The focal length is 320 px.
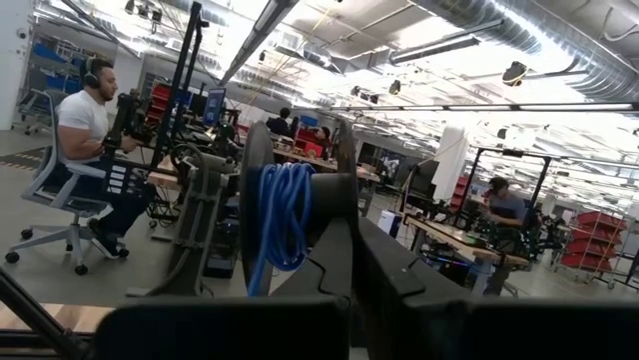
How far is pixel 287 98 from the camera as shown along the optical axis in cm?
564.0

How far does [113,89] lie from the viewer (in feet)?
7.304

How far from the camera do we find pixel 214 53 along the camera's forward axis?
522.1cm

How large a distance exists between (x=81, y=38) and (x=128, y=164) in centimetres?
461.4

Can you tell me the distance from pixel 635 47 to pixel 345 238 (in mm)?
4455

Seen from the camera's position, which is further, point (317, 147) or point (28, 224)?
point (317, 147)

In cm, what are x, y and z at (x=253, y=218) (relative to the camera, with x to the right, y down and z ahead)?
(-2.3, 1.5, 11.3)

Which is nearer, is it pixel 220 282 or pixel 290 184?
pixel 290 184

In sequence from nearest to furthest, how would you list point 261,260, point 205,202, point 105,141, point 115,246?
1. point 261,260
2. point 205,202
3. point 105,141
4. point 115,246

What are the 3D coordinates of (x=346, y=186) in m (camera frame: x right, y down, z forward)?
(0.010, 0.003, 0.114)

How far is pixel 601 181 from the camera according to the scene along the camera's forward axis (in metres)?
4.913

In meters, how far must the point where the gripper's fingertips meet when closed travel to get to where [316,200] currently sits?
0.016

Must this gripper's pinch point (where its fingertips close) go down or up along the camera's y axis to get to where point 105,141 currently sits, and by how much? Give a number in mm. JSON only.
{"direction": "up", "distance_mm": 241}

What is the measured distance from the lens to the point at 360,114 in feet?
18.549

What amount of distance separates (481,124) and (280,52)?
11.425 ft

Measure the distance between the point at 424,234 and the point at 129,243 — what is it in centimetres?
295.3

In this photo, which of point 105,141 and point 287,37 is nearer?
point 105,141

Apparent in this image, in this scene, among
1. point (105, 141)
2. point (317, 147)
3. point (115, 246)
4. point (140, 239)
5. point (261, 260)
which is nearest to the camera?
point (261, 260)

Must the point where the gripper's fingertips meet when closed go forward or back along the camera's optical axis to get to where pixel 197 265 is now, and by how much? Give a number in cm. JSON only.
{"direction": "forward", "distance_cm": 25.1}

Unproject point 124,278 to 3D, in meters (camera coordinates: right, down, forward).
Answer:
(-1.344, 0.700, 2.199)

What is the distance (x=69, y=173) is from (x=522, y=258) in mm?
3876

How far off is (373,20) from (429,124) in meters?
1.939

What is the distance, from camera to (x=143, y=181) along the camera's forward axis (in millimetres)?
2012

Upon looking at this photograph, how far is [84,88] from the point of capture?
214.1cm

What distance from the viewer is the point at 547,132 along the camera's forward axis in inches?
191.41

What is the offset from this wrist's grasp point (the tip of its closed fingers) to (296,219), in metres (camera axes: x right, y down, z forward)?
(-0.018, -0.004, 0.004)

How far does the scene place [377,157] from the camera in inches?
211.86
